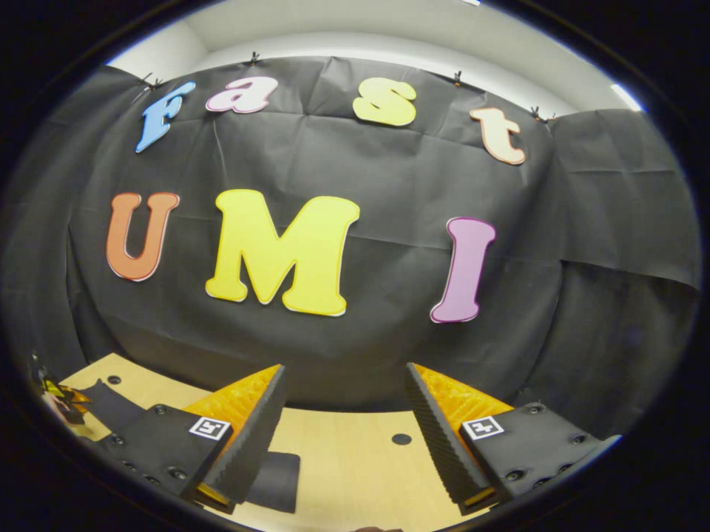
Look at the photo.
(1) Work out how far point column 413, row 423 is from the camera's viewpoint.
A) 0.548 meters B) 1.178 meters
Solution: A
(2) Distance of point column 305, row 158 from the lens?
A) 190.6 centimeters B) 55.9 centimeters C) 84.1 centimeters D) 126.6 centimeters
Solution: B
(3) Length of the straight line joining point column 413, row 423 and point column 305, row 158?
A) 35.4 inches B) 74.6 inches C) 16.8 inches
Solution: A
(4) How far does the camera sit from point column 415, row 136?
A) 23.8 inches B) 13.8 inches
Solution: A
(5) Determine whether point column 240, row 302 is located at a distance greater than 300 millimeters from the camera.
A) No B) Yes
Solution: B
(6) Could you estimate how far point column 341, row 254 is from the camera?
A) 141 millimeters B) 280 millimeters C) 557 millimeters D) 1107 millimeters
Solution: C
